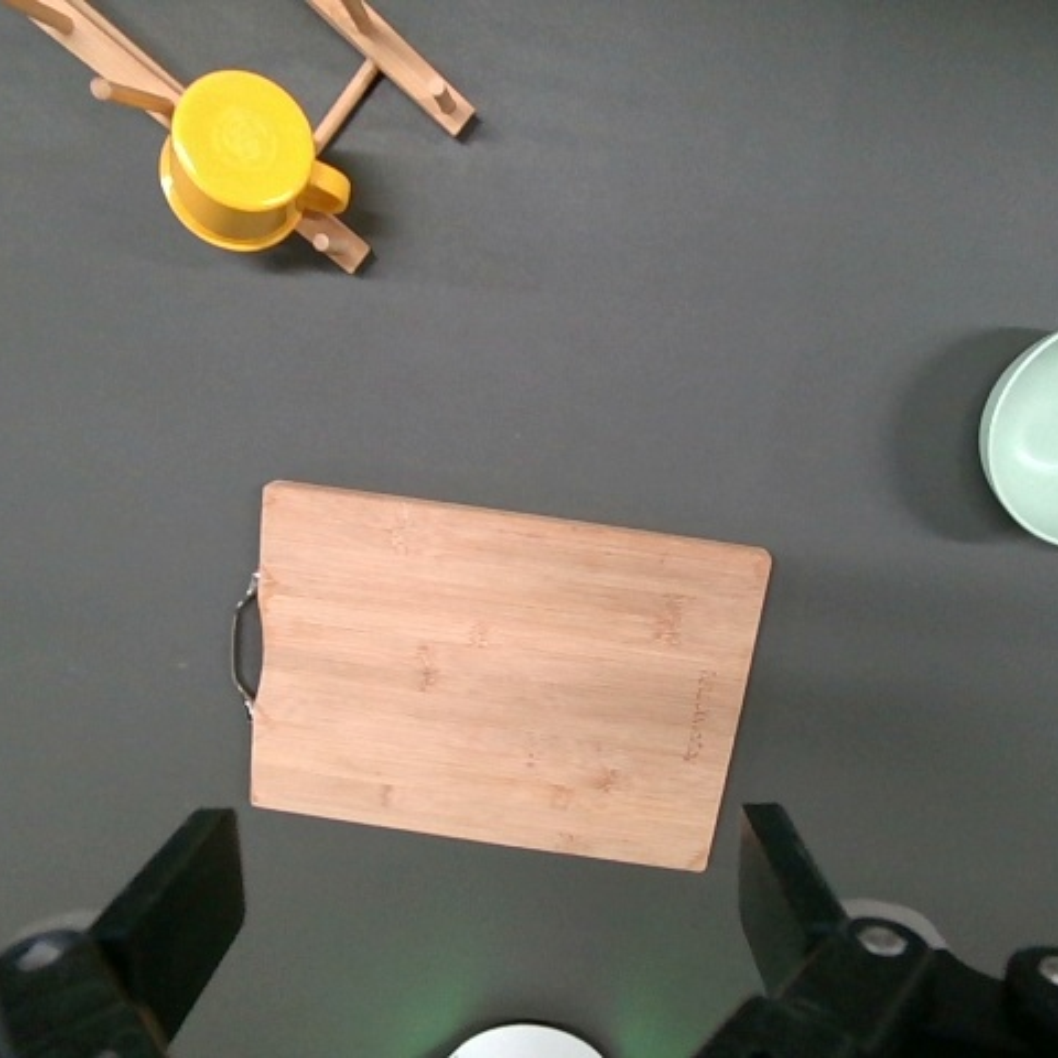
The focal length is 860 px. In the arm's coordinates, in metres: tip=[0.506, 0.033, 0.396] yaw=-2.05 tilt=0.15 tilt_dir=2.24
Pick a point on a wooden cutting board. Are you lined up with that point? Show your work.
Wooden cutting board: at (499, 677)
Spot straight below the gripper: (568, 494)
Gap right in the picture ≈ -0.048 m
Gap up in the picture ≈ -0.122 m
Picture right, in the arm's axes = (cos(yaw), sin(yaw)) = (cos(-2.05), sin(-2.05)) = (-0.461, -0.887)
Picture up, in the arm's axes = (-sin(yaw), cos(yaw)) = (0.887, -0.461)
Move = gap right · picture right + gap up · picture up = -0.048 · (-0.461, -0.887) + (-0.122) · (0.887, -0.461) = (-0.086, 0.099) m
Goal = tip + move = (0.506, 0.033) + (-0.086, 0.099) = (0.420, 0.132) m
Distance to move = √((-0.086)² + 0.099²) = 0.131 m
Lined up (within 0.02 m)? 0.131 ≥ 0.02, so no
